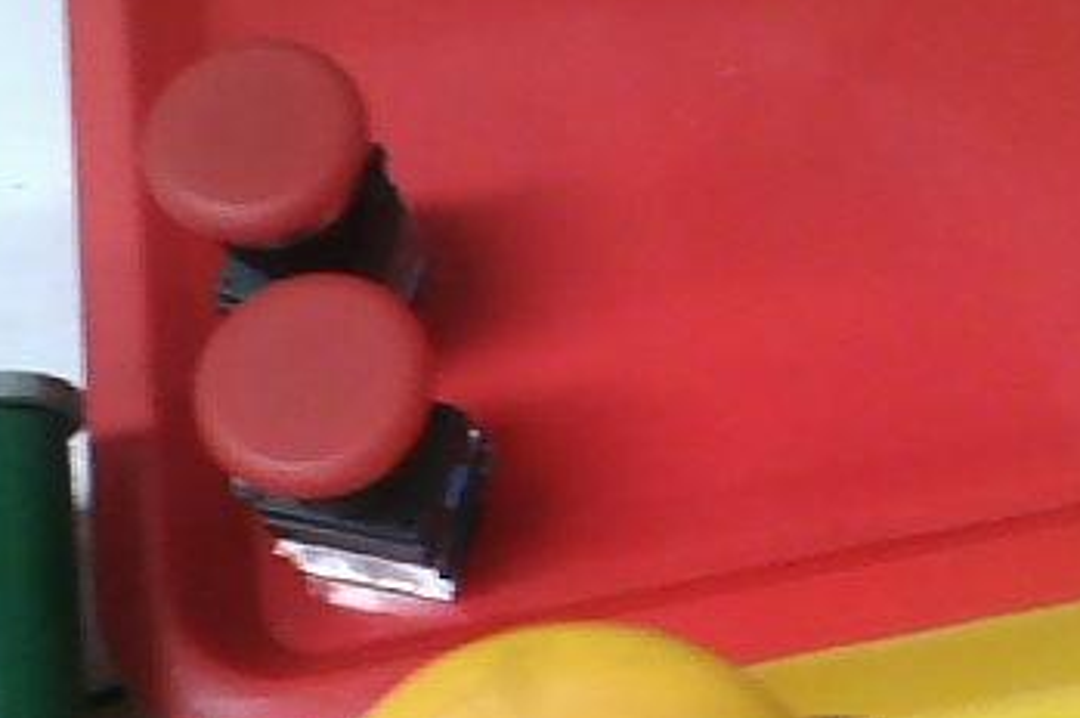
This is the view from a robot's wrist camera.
1. Any idea how wide the red button located at (314,403) is?
Close to 3.7 cm.
2. Estimate how far from the lens the red tray is.
Close to 33.4 cm.
3. Guess how far the red button located at (314,403) is from the lens.
Maybe 24.3 cm.
